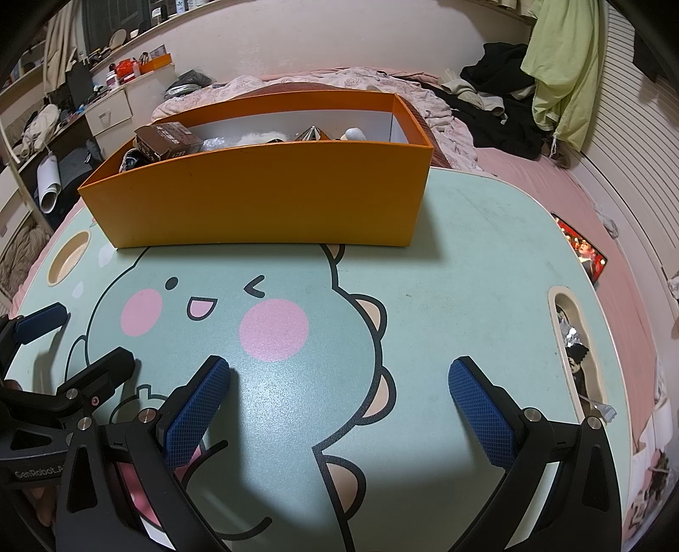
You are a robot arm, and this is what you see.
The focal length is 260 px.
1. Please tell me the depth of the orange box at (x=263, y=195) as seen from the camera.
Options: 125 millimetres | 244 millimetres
125 millimetres
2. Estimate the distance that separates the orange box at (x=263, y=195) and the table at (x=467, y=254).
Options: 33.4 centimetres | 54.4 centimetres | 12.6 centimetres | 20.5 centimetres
12.6 centimetres
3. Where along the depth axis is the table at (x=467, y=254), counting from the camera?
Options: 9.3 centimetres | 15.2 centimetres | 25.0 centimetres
15.2 centimetres
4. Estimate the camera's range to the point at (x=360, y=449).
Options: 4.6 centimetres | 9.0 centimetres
9.0 centimetres
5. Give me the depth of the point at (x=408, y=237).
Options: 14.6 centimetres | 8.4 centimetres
14.6 centimetres
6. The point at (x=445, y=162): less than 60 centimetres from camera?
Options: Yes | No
Yes
